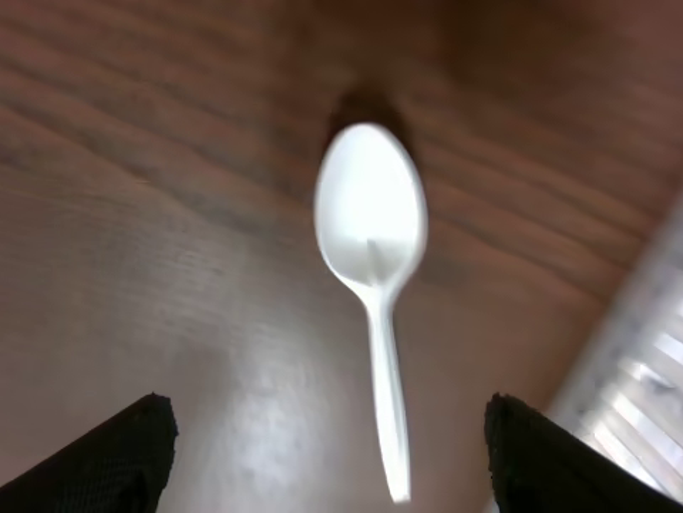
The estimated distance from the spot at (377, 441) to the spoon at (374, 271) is 8.1 centimetres.
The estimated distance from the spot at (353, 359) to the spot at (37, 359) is 12.7 centimetres.
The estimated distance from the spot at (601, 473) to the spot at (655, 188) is 15.3 centimetres.
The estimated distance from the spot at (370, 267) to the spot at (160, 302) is 8.2 centimetres.
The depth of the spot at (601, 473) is 6.3 centimetres.
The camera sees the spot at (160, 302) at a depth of 17.7 centimetres.
